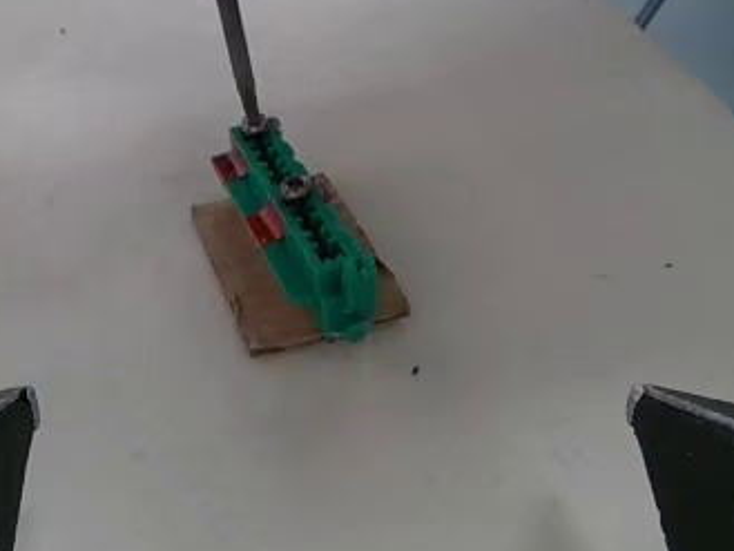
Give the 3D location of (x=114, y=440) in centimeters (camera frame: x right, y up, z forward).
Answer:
(-3.8, -2.5, 13.0)

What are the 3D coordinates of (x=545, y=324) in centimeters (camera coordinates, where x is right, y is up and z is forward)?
(2.9, -0.8, 14.7)

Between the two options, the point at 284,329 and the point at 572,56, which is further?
the point at 572,56

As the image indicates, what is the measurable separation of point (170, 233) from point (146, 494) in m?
0.056

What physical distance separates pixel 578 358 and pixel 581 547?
33mm

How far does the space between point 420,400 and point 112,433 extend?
47 mm

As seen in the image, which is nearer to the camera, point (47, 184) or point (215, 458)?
point (215, 458)

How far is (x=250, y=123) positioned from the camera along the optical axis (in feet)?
0.510

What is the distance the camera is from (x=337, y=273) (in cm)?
13.7

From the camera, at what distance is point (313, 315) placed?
14.2cm

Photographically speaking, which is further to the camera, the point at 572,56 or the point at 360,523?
the point at 572,56

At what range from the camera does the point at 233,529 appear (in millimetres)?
119

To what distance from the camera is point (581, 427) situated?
5.23 inches

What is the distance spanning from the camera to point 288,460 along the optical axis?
12.8 cm

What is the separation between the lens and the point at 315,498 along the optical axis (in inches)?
4.84

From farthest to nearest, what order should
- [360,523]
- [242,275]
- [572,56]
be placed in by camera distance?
[572,56] > [242,275] > [360,523]

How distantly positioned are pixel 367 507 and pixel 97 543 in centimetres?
3.8

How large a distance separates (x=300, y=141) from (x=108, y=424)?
7.6 centimetres

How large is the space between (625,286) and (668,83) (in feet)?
0.207

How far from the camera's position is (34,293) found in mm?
151

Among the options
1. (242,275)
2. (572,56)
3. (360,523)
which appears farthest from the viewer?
(572,56)

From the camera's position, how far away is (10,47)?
208 millimetres

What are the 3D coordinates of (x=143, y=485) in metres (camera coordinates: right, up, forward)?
(-0.033, -0.031, 0.124)
